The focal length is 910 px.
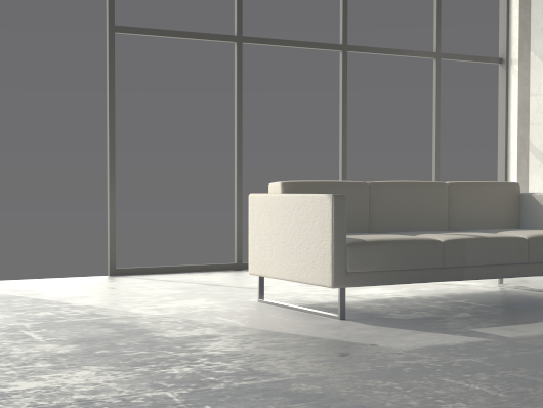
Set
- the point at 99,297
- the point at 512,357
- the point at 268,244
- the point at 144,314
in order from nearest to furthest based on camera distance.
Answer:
the point at 512,357
the point at 144,314
the point at 268,244
the point at 99,297

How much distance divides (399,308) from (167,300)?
1.25 metres

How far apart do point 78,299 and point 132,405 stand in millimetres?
2526

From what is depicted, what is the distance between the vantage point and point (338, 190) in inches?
196

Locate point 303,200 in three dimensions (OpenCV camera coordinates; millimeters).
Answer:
(155, -16, 4454)

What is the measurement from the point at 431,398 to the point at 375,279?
169 cm

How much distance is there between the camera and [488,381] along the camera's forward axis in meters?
2.94

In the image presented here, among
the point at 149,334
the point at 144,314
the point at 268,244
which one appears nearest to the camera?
the point at 149,334

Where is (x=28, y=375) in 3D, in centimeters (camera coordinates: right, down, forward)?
(-80, 57, 293)

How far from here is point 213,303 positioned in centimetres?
485

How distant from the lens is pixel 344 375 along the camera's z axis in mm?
3004

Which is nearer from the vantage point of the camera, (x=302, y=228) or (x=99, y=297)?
(x=302, y=228)

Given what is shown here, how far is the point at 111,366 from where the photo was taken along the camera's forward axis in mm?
3104

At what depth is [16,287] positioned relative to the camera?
5.59 m

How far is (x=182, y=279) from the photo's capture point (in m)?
6.17

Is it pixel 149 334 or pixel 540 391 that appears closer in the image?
pixel 540 391

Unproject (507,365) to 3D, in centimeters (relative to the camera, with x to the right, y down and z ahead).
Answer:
(82, 56, 322)

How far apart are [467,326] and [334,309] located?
2.57 ft

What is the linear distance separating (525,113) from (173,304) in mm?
4522

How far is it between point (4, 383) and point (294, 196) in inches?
81.1

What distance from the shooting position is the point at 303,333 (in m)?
3.87

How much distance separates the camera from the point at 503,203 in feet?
18.3

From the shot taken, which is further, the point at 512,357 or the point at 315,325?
the point at 315,325
